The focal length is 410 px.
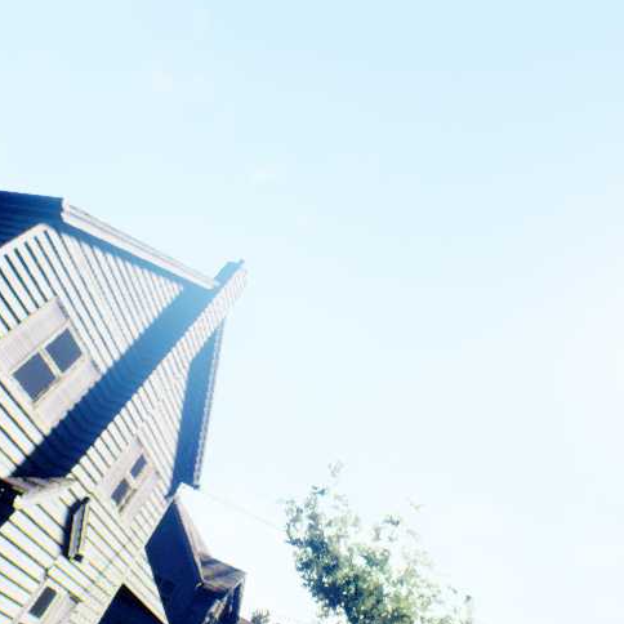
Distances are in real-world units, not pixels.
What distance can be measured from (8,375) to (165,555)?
943 inches

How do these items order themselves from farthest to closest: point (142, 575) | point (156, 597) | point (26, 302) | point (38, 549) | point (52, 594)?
point (156, 597)
point (142, 575)
point (52, 594)
point (38, 549)
point (26, 302)

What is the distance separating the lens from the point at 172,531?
27.5 metres

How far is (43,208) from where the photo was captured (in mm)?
7694

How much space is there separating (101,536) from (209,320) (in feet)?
21.4

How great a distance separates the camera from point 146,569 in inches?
526

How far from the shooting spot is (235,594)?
2809 centimetres

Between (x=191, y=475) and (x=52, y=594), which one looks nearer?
(x=52, y=594)

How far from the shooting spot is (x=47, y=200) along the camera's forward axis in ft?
24.7

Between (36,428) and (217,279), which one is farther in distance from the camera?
(217,279)

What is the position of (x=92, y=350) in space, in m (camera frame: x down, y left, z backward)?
(0.88, 5.20, -9.48)

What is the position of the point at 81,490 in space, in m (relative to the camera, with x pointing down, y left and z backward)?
(4.01, 5.23, -9.22)

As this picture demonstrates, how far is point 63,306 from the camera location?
851 centimetres

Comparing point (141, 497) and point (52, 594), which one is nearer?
point (52, 594)

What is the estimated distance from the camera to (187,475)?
577 inches

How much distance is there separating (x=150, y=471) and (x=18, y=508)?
16.2ft

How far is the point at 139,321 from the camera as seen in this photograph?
10.8m

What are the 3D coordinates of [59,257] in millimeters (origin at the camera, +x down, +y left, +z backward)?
(-1130, 5202, -8193)

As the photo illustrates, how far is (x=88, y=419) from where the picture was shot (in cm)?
978

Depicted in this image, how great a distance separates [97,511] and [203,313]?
5899mm

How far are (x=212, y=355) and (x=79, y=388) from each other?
17.0 ft

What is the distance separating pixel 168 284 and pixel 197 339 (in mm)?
1989

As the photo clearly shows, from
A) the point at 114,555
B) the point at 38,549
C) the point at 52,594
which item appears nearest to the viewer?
the point at 38,549
